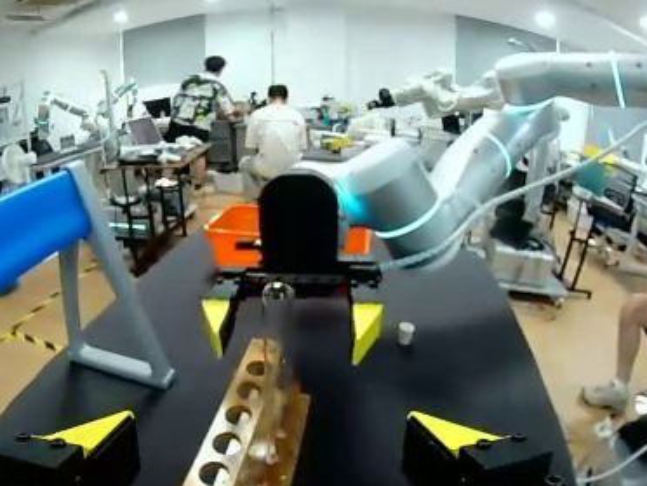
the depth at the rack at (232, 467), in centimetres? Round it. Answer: 22
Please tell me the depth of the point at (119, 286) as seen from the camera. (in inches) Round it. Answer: 14
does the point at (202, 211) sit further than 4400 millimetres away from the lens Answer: no
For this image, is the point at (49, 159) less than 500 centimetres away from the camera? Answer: yes
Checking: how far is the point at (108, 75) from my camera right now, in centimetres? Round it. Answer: 254
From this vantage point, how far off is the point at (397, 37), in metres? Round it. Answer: 4.61
